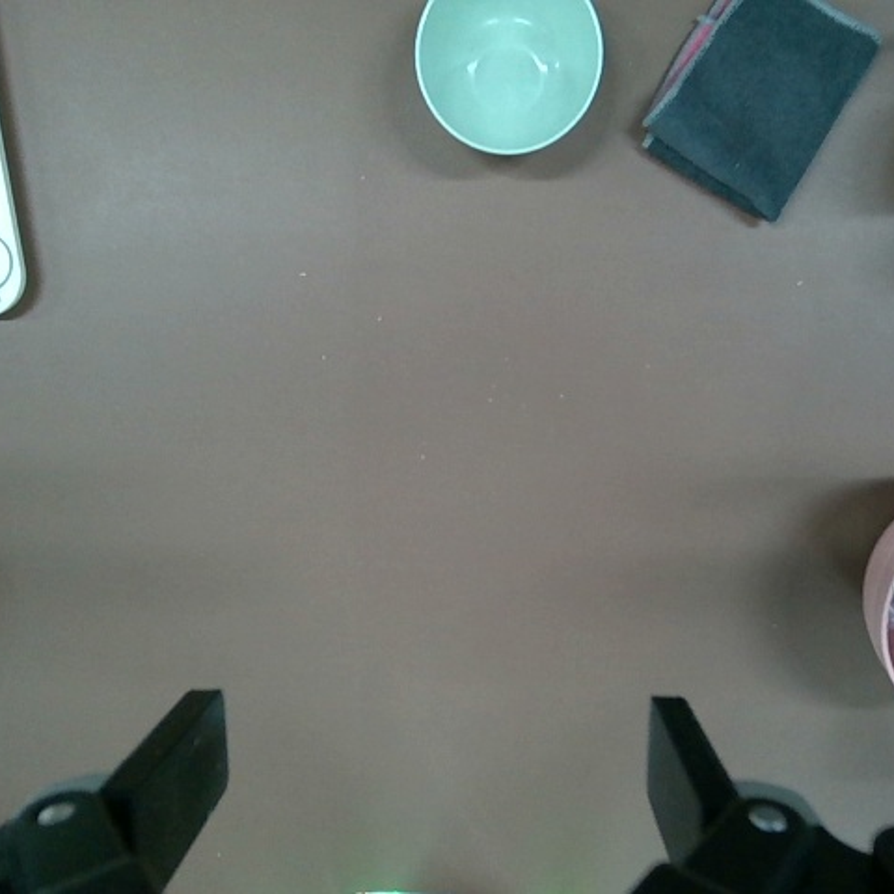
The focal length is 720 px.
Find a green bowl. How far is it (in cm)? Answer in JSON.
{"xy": [509, 69], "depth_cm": 50.2}
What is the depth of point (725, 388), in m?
0.556
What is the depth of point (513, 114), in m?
0.506
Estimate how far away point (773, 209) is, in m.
0.514
